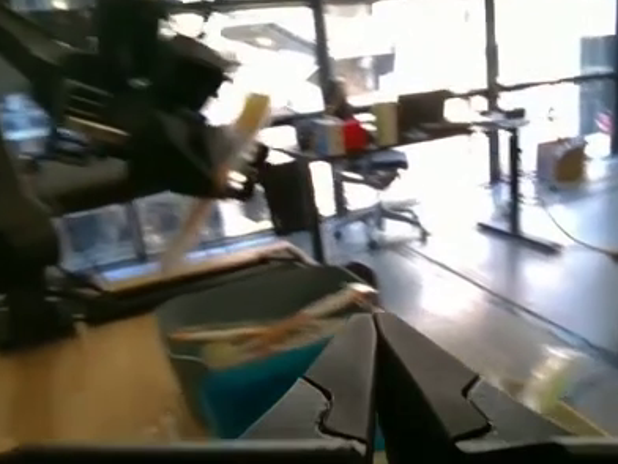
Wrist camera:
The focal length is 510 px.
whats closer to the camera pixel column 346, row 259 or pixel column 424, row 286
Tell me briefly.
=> The nearer one is pixel column 424, row 286.
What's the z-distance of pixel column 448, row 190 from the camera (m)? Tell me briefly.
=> I'd say 4.10 meters.
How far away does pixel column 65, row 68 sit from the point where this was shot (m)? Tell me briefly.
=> It's roughly 0.46 meters from the lens.
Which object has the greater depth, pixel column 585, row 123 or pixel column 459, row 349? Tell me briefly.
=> Pixel column 585, row 123.
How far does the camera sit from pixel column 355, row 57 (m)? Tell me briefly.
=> 3.78 meters, roughly.
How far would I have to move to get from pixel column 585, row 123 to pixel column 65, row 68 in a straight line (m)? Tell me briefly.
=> About 5.13 meters apart.
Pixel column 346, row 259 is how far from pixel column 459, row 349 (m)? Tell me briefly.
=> approx 1.29 meters
